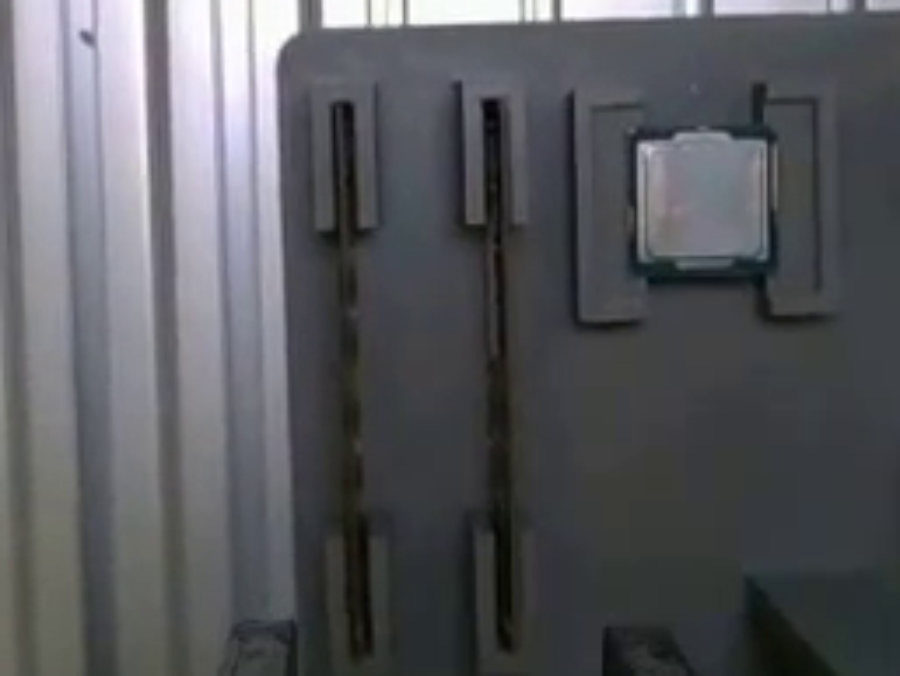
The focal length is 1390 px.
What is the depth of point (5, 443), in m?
0.359
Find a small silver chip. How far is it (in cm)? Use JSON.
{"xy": [705, 183], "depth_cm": 33.7}
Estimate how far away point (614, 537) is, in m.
0.354
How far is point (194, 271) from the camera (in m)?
0.357
